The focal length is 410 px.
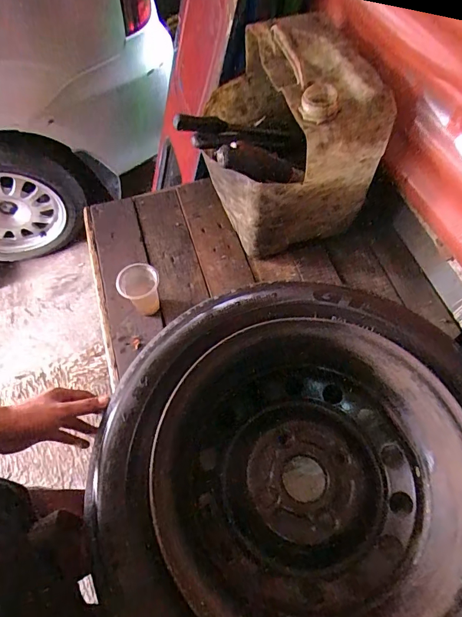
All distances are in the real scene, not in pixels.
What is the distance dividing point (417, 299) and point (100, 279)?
618 mm

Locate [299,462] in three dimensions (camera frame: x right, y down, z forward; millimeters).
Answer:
(105, 235, 622)

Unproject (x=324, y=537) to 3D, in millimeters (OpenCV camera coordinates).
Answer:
(122, 298, 532)

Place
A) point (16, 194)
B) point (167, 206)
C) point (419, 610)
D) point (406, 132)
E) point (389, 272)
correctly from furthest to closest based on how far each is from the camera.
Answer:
point (16, 194)
point (167, 206)
point (389, 272)
point (406, 132)
point (419, 610)

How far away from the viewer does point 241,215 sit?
0.750 metres

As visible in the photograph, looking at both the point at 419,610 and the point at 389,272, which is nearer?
the point at 419,610

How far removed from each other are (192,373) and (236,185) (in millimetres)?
348

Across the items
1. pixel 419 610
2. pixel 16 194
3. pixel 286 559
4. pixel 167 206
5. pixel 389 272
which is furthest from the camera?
pixel 16 194

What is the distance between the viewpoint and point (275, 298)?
23.11 inches

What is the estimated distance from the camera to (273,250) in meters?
0.806

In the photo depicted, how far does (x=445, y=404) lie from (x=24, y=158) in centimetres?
142.6

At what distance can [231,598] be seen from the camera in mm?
477

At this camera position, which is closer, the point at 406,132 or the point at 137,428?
the point at 137,428

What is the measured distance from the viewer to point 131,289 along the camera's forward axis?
2.363 ft

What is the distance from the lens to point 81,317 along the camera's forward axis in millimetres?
1644

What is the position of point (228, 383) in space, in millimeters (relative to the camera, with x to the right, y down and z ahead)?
(-3, 107, 579)

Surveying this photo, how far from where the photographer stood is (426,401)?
1.722ft

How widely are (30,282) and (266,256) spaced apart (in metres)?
1.257

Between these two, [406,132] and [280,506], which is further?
[406,132]

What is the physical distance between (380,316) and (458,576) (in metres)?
0.310

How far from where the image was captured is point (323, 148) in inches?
24.02

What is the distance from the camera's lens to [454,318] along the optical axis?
765mm

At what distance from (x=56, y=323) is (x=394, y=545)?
1.398 m
